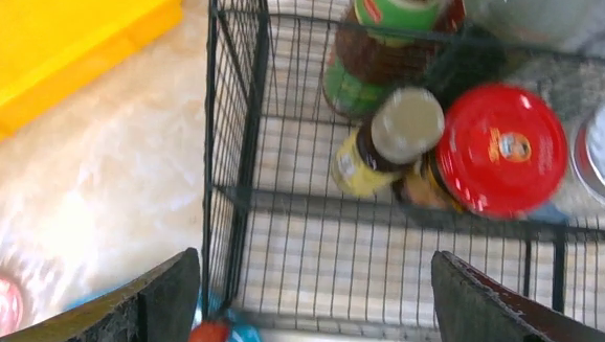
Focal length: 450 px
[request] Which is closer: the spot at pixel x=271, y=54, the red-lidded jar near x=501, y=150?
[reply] red-lidded jar near x=501, y=150
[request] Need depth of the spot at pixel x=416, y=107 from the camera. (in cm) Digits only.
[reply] 20.3
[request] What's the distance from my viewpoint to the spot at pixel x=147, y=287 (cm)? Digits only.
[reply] 10.7
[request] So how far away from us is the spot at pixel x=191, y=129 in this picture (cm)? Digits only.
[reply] 39.3
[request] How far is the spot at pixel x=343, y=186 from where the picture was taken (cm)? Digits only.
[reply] 32.7
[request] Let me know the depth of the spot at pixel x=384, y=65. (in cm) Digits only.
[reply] 25.3
